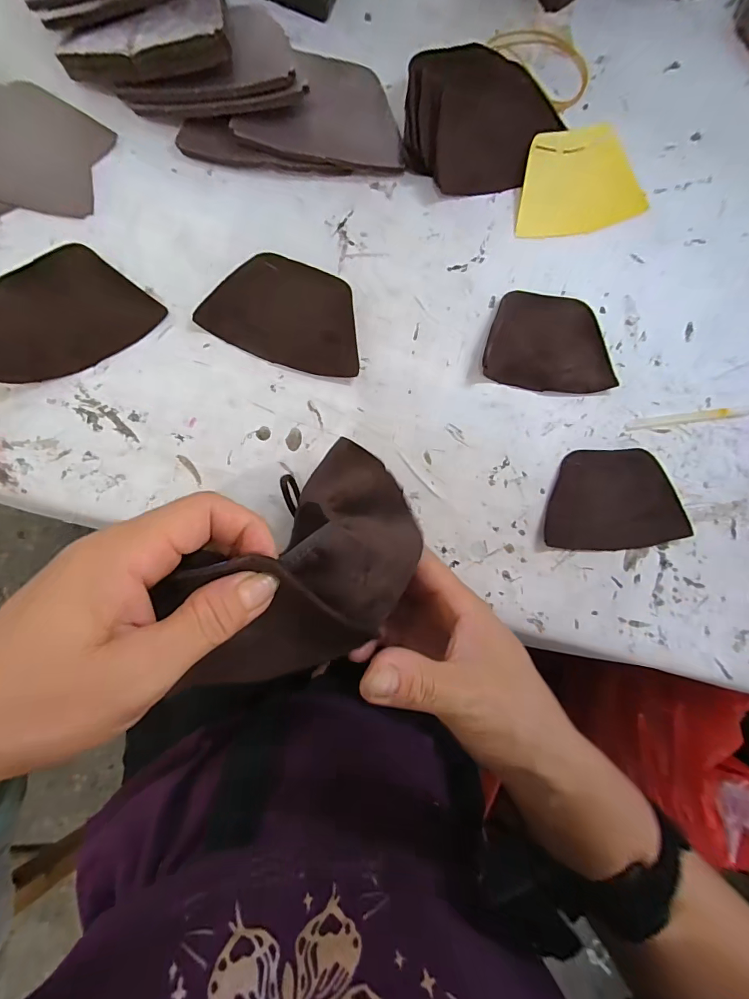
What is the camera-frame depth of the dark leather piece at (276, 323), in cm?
29.2
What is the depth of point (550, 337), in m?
0.306
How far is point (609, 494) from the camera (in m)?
0.304
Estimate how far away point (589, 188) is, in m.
0.325
